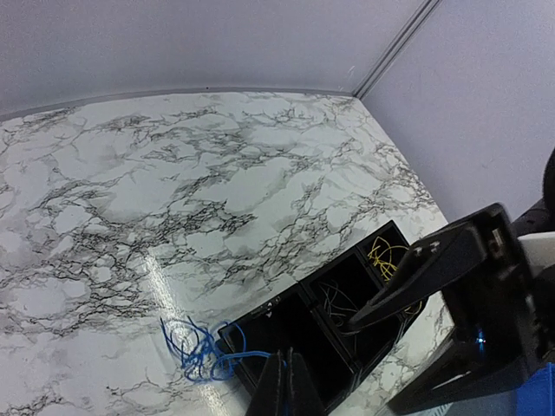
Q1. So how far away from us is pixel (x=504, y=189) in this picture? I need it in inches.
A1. Maybe 25.0 inches.

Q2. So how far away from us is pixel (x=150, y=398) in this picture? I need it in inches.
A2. Maybe 10.9 inches.

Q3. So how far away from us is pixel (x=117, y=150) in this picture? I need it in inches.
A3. Maybe 16.9 inches.

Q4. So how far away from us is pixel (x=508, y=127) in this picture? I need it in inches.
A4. Maybe 23.1 inches.

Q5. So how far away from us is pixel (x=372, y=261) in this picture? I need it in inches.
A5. Maybe 17.5 inches.

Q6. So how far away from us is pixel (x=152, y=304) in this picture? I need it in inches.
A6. Maybe 13.4 inches.

